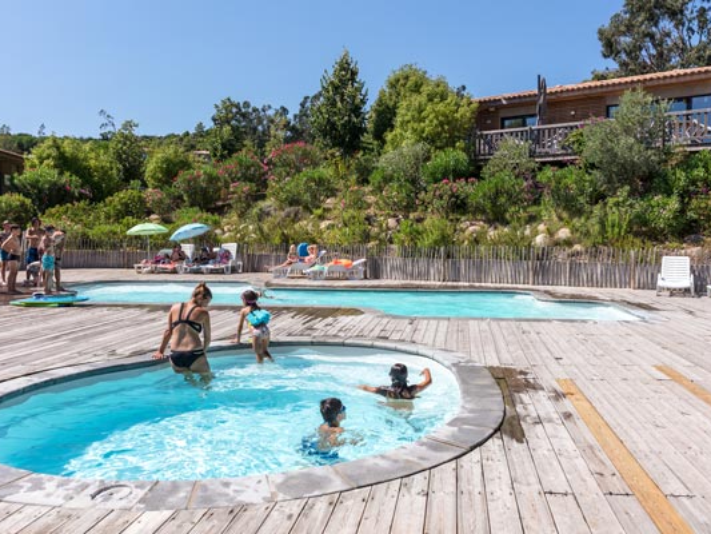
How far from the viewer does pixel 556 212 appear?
16410mm

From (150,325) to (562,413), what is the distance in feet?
20.7

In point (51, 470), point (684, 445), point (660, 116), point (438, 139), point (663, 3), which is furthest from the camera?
point (663, 3)

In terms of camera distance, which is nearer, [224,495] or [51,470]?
[224,495]

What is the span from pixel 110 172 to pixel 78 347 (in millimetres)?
26729

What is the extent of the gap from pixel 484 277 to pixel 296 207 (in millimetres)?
9395

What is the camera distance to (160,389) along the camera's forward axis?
5781mm

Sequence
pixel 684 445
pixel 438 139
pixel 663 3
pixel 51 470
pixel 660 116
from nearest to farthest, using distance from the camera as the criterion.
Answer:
1. pixel 684 445
2. pixel 51 470
3. pixel 660 116
4. pixel 438 139
5. pixel 663 3

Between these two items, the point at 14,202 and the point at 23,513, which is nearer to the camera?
the point at 23,513

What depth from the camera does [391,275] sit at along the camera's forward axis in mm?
15607

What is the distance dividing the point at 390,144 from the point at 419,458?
20.1m

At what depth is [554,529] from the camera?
2.33 metres

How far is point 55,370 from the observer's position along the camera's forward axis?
5380 mm

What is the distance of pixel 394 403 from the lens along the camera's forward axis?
534 cm

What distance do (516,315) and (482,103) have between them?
1550 cm

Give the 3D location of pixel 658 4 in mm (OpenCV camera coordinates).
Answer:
(20774, -17975, 36312)

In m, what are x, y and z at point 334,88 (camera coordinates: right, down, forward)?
(-0.97, -8.31, 25.53)

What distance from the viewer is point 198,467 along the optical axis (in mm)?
4576

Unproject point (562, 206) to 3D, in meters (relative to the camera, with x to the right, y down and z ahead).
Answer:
(6.37, -1.87, 16.45)

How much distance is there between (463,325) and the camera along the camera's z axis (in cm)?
808

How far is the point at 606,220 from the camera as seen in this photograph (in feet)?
47.6

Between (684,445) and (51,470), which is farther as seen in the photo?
(51,470)

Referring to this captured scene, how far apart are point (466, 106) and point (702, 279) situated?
12.3m
